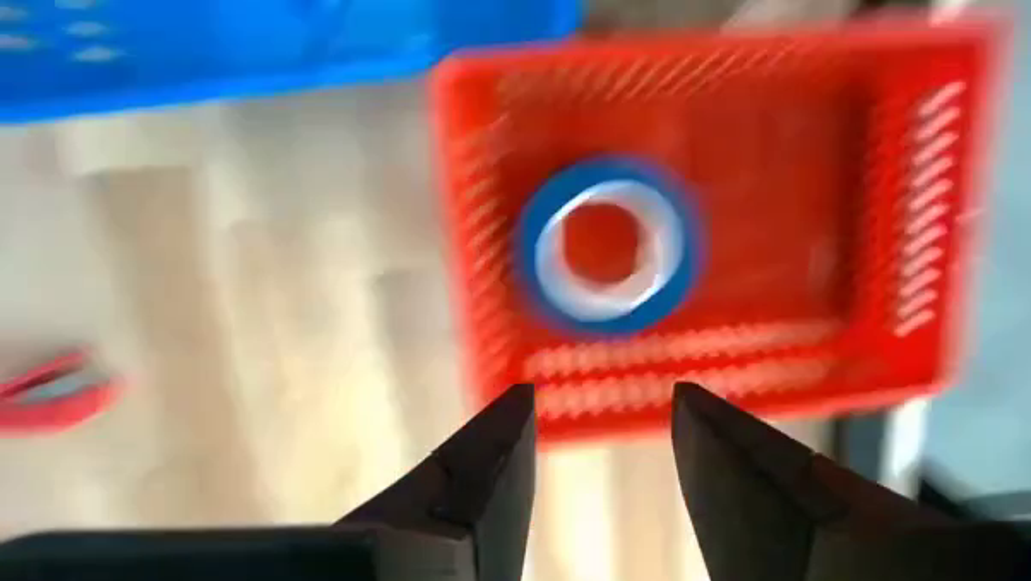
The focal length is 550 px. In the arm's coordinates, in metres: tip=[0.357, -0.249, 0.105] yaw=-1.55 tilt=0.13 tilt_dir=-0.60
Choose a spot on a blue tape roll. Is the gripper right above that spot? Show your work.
Blue tape roll: at (607, 173)
Spot straight below the gripper: (575, 311)
Offset right in the image ≈ 0.010 m
Offset up in the image ≈ 0.043 m
Image right, in the arm's axes = (cos(yaw), sin(yaw)) = (cos(-1.55), sin(-1.55)) = (0.021, -1.000)
Image up, in the arm's axes = (-sin(yaw), cos(yaw)) = (1.000, 0.021)
Move = offset right × image right + offset up × image up = 0.010 × (0.021, -1.000) + 0.043 × (1.000, 0.021) = (0.043, -0.009) m
Goal = tip + move = (0.357, -0.249) + (0.043, -0.009) = (0.400, -0.258) m
Length of the move = √(0.043² + (-0.009)²) = 0.044 m
Lined up (within 0.02 m)? 0.044 ≥ 0.02, so no
